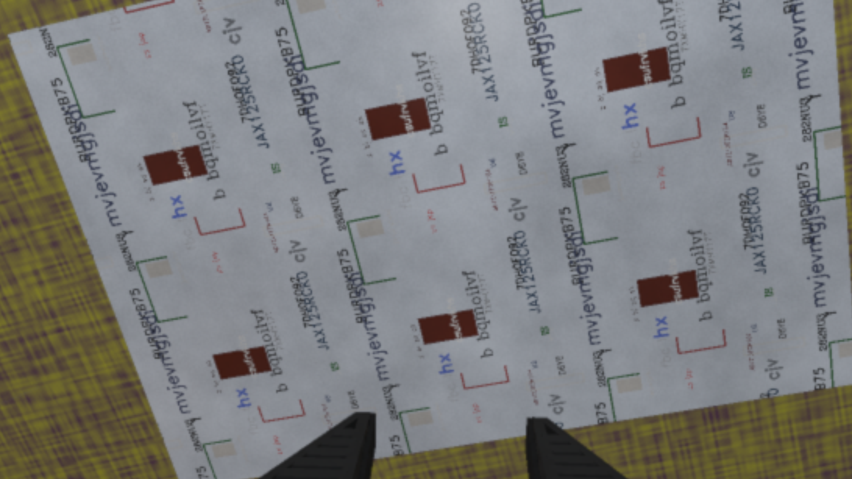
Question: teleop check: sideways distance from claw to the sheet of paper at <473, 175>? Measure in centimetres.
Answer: right: 0.7

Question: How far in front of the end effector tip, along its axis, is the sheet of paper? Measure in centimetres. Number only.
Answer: 11.9

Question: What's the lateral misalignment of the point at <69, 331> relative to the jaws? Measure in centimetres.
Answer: left: 16.4

